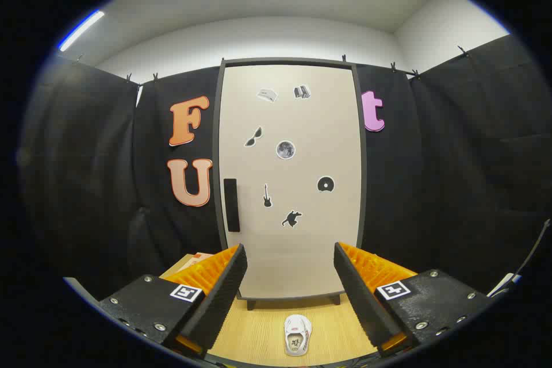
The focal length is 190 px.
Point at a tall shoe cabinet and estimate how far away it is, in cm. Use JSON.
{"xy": [289, 126], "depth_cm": 41.5}
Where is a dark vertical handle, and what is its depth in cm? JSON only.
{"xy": [231, 204], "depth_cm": 39.7}
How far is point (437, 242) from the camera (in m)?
0.752
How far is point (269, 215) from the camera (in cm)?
41.8
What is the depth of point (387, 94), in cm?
106.4
